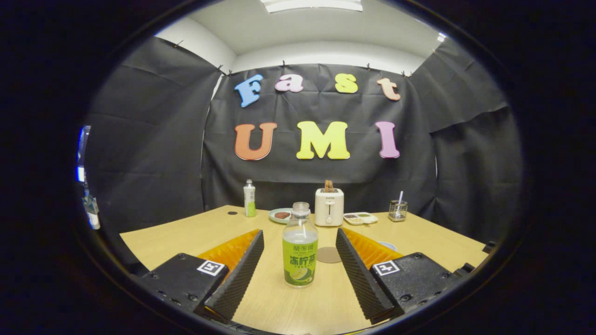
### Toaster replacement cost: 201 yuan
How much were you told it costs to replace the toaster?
201 yuan

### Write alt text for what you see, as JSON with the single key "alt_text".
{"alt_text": "Fisheye view of a gripper around a green-labelled bottle on a wooden table, with colourful letters on a black curtain behind"}

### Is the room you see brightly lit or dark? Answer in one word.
Bright

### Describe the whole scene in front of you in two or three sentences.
A light wooden table stands in front of black curtains decorated with colourful letters. On it are a bottle with a green label near my gripper's jaws, and further back another bottle, a white toaster, a plate and a glass. The view is a round fisheye image with dark corners.

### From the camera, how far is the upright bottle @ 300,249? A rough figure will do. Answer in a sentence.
In camera coordinates, the upright bottle @ 300,249 has a depth of 20 centimetres.

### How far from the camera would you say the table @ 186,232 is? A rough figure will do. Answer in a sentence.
The picture puts the table @ 186,232 at a depth of 37 centimetres.

